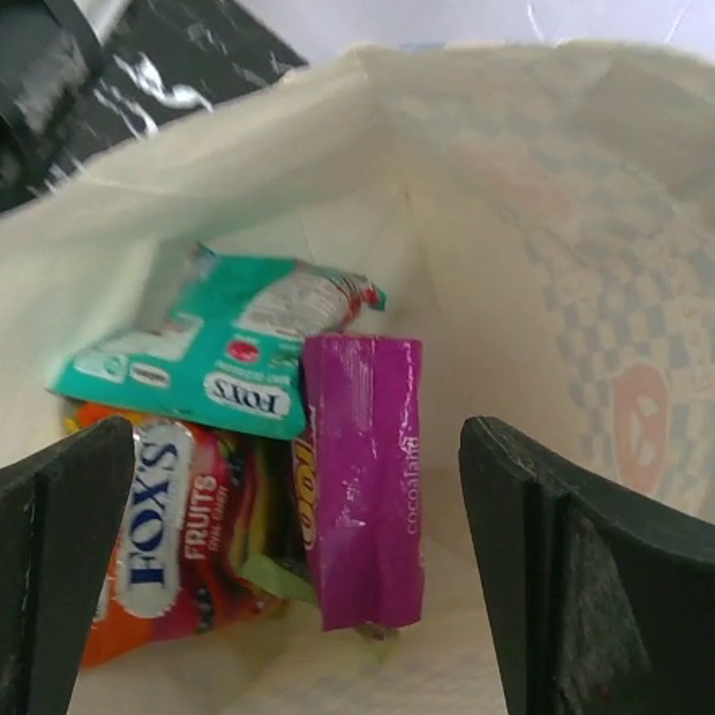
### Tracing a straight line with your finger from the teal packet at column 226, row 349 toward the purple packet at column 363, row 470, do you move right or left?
Right.

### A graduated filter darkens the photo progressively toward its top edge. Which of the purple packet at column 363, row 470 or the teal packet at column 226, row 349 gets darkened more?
The teal packet.

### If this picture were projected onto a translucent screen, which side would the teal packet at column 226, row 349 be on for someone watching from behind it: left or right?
Right.

